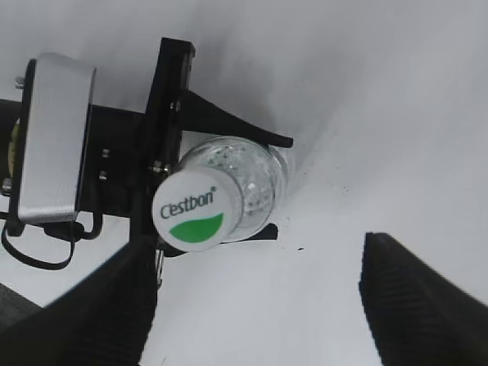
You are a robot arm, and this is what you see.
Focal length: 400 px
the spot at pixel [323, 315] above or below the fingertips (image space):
below
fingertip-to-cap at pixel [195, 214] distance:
3.9 cm
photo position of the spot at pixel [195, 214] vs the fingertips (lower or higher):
higher
